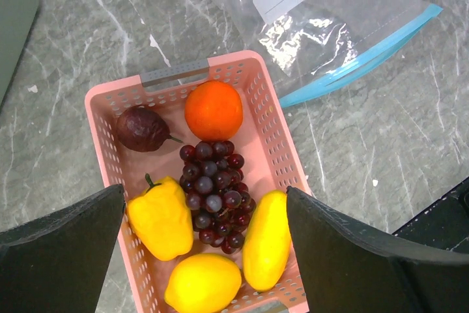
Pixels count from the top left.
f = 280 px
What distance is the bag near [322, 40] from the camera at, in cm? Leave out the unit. 38.0
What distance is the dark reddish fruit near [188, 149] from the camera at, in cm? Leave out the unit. 33.4
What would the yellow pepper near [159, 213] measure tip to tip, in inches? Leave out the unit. 4.0
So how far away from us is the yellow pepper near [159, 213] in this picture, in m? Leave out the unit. 0.305
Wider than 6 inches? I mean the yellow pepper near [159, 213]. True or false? false
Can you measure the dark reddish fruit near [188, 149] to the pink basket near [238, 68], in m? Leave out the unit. 0.118
